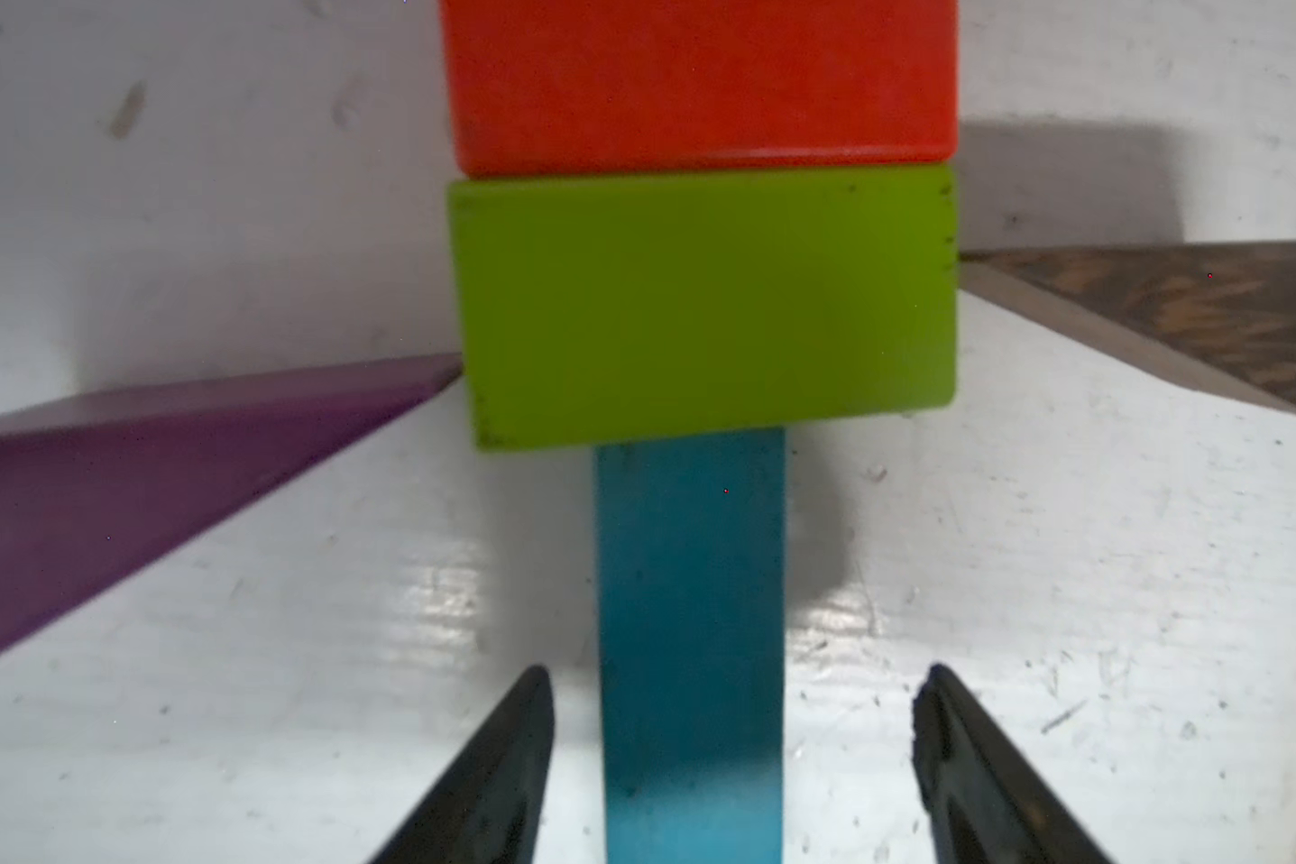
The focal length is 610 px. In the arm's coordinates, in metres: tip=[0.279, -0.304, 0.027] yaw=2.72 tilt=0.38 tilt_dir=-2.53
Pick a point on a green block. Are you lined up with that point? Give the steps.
Green block: pixel (703, 306)
Where the gripper would land: (732, 689)
Error right in the image ~ -0.006 m
Error up in the image ~ 0.058 m
Image right, in the arm's axes = (cos(yaw), sin(yaw)) = (cos(2.72), sin(2.72)) = (-0.912, 0.409)
Image up, in the arm's axes = (-sin(yaw), cos(yaw)) = (-0.409, -0.912)
Move = error right * image right + error up * image up = -0.006 * (-0.912, 0.409) + 0.058 * (-0.409, -0.912) = (-0.018, -0.055) m
Goal = tip + move = (0.279, -0.304) + (-0.018, -0.055) = (0.261, -0.359) m
Length of the move = sqrt((-0.018)**2 + (-0.055)**2) = 0.058 m
Lined up (within 0.02 m)? 0.058 >= 0.02, so no
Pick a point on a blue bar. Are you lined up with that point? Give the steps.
Blue bar: pixel (690, 645)
Where the gripper would land: (732, 689)
Error right in the image ~ -0.006 m
Error up in the image ~ 0.008 m
Image right, in the arm's axes = (cos(yaw), sin(yaw)) = (cos(2.72), sin(2.72)) = (-0.912, 0.409)
Image up, in the arm's axes = (-sin(yaw), cos(yaw)) = (-0.409, -0.912)
Move = error right * image right + error up * image up = -0.006 * (-0.912, 0.409) + 0.008 * (-0.409, -0.912) = (0.002, -0.010) m
Goal = tip + move = (0.279, -0.304) + (0.002, -0.010) = (0.281, -0.314) m
Length of the move = sqrt(0.002**2 + (-0.010)**2) = 0.010 m
Lined up (within 0.02 m)? 0.010 < 0.02, so yes
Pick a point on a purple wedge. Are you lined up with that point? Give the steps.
Purple wedge: pixel (105, 495)
Where the gripper would land: (732, 689)
Error right in the image ~ -0.071 m
Error up in the image ~ 0.041 m
Image right, in the arm's axes = (cos(yaw), sin(yaw)) = (cos(2.72), sin(2.72)) = (-0.912, 0.409)
Image up, in the arm's axes = (-sin(yaw), cos(yaw)) = (-0.409, -0.912)
Move = error right * image right + error up * image up = -0.071 * (-0.912, 0.409) + 0.041 * (-0.409, -0.912) = (0.048, -0.066) m
Goal = tip + move = (0.279, -0.304) + (0.048, -0.066) = (0.327, -0.370) m
Length of the move = sqrt(0.048**2 + (-0.066)**2) = 0.082 m
Lined up (within 0.02 m)? 0.082 >= 0.02, so no
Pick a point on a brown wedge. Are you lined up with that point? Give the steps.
Brown wedge: pixel (1200, 317)
Where the gripper would land: (732, 689)
Error right in the image ~ 0.064 m
Error up in the image ~ 0.055 m
Image right, in the arm's axes = (cos(yaw), sin(yaw)) = (cos(2.72), sin(2.72)) = (-0.912, 0.409)
Image up, in the arm's axes = (-sin(yaw), cos(yaw)) = (-0.409, -0.912)
Move = error right * image right + error up * image up = 0.064 * (-0.912, 0.409) + 0.055 * (-0.409, -0.912) = (-0.081, -0.024) m
Goal = tip + move = (0.279, -0.304) + (-0.081, -0.024) = (0.198, -0.328) m
Length of the move = sqrt((-0.081)**2 + (-0.024)**2) = 0.084 m
Lined up (within 0.02 m)? 0.084 >= 0.02, so no
